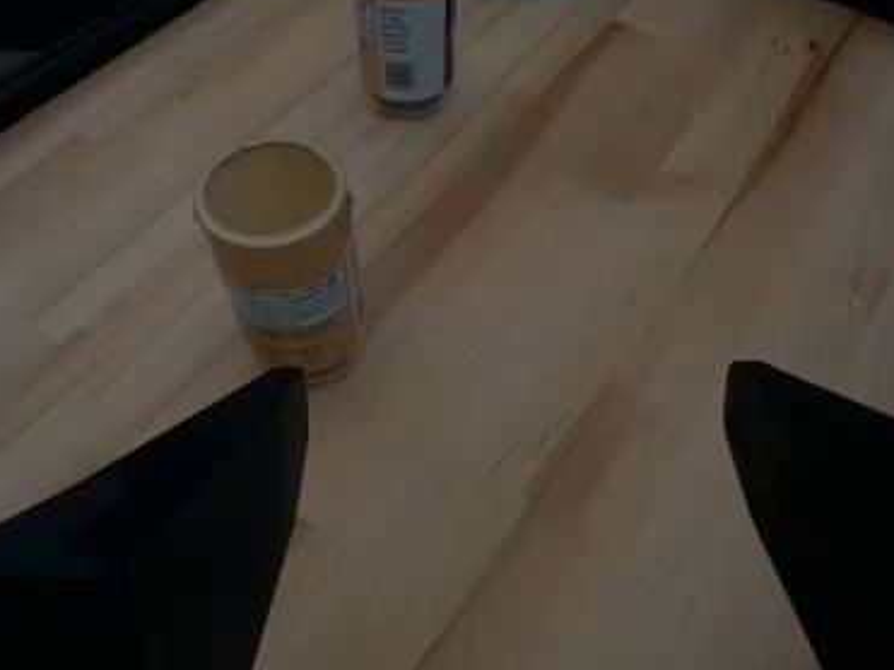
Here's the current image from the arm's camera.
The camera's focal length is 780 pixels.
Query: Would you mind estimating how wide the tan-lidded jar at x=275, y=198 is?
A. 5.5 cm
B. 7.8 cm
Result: A
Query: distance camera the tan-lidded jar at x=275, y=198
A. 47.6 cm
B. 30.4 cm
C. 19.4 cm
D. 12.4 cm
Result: B
